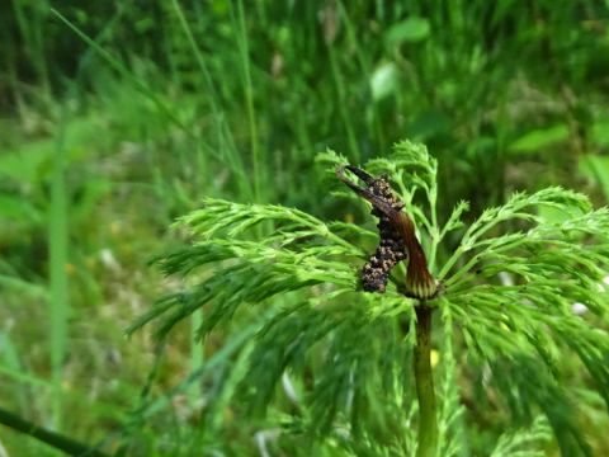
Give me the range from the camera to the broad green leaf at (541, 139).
Roughly 40.2 cm from the viewpoint.

